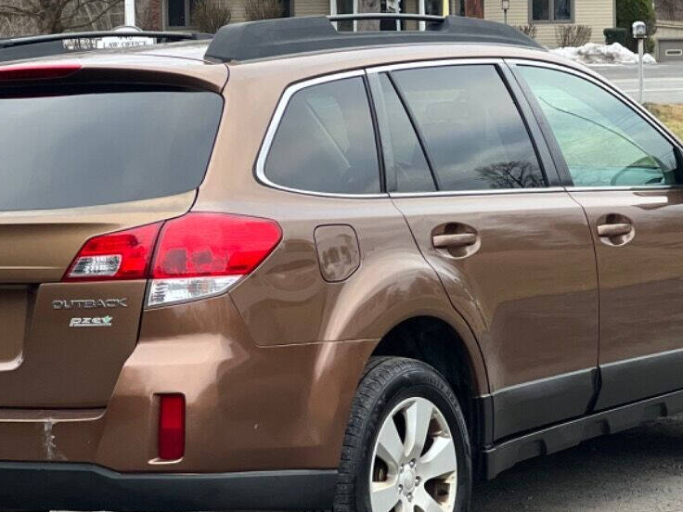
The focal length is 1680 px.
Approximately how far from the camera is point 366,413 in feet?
16.2

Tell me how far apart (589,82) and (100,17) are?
27480 millimetres

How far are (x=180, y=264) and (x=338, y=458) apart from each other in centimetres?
76

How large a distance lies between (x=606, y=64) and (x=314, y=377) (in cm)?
4596

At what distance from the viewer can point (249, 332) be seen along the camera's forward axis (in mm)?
4655

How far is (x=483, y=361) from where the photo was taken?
5522 mm

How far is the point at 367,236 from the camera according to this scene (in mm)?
5073

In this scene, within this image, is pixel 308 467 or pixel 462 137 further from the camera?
pixel 462 137

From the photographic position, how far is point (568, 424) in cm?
600

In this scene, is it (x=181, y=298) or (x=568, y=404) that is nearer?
(x=181, y=298)

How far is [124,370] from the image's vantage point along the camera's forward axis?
457 cm

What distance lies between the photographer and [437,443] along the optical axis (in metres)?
5.31

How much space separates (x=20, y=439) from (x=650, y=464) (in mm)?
3477

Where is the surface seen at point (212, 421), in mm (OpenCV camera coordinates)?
(-355, 455, 4599)

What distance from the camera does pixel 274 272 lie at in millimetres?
4724

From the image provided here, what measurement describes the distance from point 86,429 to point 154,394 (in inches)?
8.6

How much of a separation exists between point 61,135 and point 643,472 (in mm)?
3288

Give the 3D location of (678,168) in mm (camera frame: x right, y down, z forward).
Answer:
(1366, -355, 6821)

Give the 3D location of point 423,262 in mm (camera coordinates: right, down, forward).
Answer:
(256, 19, 5246)

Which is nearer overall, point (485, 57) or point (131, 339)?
point (131, 339)

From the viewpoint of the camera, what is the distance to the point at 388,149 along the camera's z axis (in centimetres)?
542
